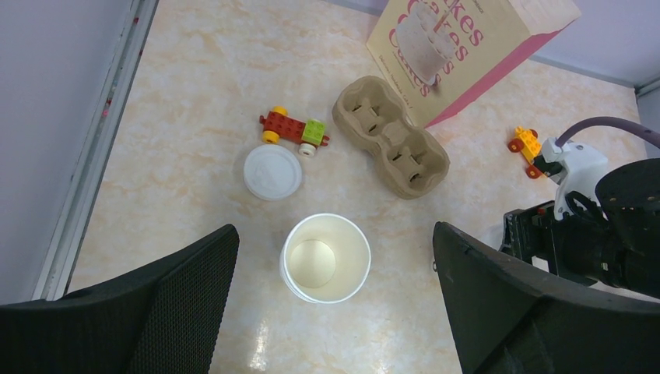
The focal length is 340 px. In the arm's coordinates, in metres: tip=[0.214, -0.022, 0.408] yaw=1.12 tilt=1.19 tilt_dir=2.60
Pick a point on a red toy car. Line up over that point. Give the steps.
Red toy car: at (293, 129)
Going straight down, the gripper lands at: (288, 265)
Offset right in the picture: about 0.015 m
Offset up in the picture: about 0.235 m
Picture right, in the arm's axes = (cos(yaw), sin(yaw)) = (cos(1.12), sin(1.12)) = (0.436, 0.900)
Picture up, in the arm's axes = (-sin(yaw), cos(yaw)) = (-0.900, 0.436)
Move = offset right * picture right + offset up * picture up = 0.015 * (0.436, 0.900) + 0.235 * (-0.900, 0.436) = (-0.205, 0.116) m
Target = tip + move = (0.214, -0.022) + (-0.205, 0.116) = (0.009, 0.094) m
Distance to move = sqrt((-0.205)^2 + 0.116^2) = 0.236 m
Lined up to begin with (within 0.02 m)? 0.236 >= 0.02, so no
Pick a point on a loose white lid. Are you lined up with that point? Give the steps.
Loose white lid: at (273, 172)
Going straight down, the gripper lands at: (288, 265)
Offset right in the picture: about -0.012 m
Offset up in the picture: about 0.160 m
Picture right, in the arm's axes = (cos(yaw), sin(yaw)) = (cos(1.12), sin(1.12)) = (0.436, 0.900)
Picture up, in the arm's axes = (-sin(yaw), cos(yaw)) = (-0.900, 0.436)
Move = offset right * picture right + offset up * picture up = -0.012 * (0.436, 0.900) + 0.160 * (-0.900, 0.436) = (-0.149, 0.059) m
Target = tip + move = (0.214, -0.022) + (-0.149, 0.059) = (0.065, 0.037) m
Distance to move = sqrt((-0.149)^2 + 0.059^2) = 0.160 m
Lined up (within 0.02 m)? 0.160 >= 0.02, so no
